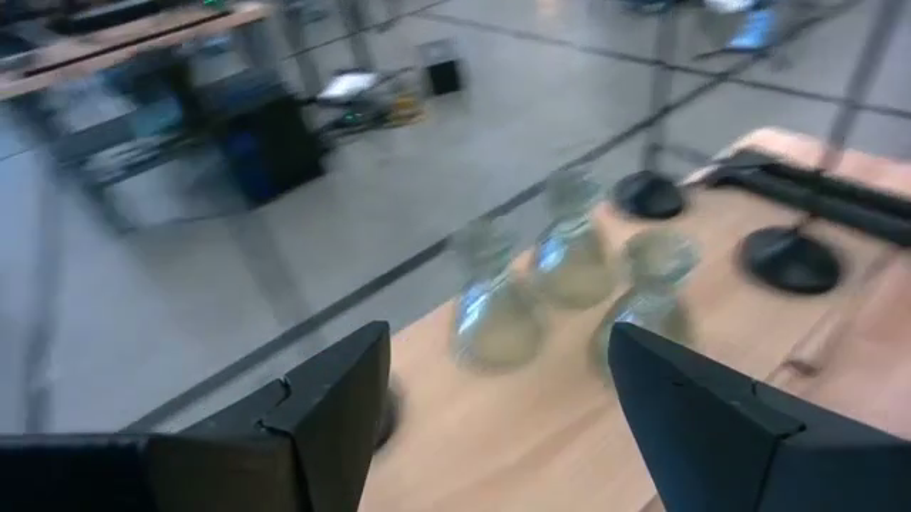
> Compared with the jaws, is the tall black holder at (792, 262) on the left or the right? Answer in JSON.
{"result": "right"}
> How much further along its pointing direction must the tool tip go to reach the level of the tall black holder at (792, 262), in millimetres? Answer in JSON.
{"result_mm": 210}
